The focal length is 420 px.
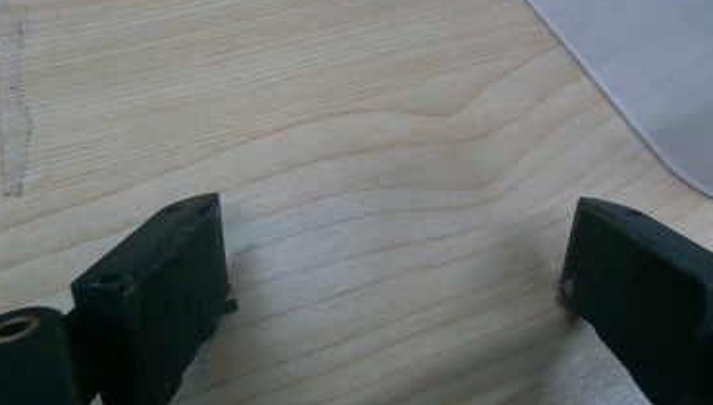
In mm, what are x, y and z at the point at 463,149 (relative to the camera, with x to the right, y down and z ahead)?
(39, -19, 153)

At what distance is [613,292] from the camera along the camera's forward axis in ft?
0.282

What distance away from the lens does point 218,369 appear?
11.8 centimetres

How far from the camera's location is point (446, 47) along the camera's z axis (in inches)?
6.89

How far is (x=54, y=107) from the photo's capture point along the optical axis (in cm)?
15.0

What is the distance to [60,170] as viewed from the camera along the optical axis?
13.8cm

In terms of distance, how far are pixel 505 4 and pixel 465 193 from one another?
10.2cm

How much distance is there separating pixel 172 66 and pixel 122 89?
0.066 ft

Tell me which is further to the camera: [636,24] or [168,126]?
[636,24]

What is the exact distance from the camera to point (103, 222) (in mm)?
131

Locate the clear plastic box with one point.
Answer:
[679,81]

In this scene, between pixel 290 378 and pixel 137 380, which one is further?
pixel 290 378

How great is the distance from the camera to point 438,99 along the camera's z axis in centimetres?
16.3

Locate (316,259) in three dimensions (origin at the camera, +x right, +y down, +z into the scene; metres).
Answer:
(-0.012, 0.018, 0.132)

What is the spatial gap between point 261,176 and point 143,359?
0.276ft

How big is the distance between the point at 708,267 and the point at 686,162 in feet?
0.377

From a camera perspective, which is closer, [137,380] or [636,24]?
[137,380]

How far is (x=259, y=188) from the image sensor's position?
0.142 metres
